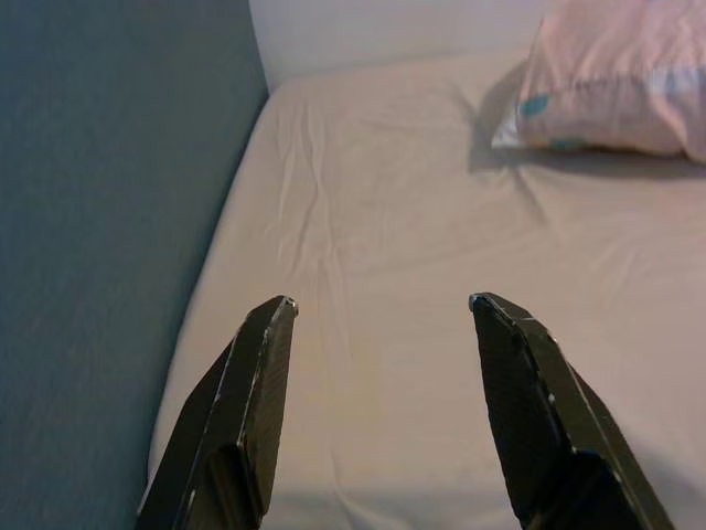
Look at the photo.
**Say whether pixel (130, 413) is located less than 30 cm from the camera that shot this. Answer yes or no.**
No

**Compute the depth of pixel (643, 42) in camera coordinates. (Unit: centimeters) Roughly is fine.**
48 cm

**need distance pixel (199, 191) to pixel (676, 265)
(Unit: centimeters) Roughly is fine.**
53 cm

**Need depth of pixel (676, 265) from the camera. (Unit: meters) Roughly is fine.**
0.43 m

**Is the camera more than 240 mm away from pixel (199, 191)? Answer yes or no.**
Yes

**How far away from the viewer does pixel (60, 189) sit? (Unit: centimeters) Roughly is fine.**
32 cm

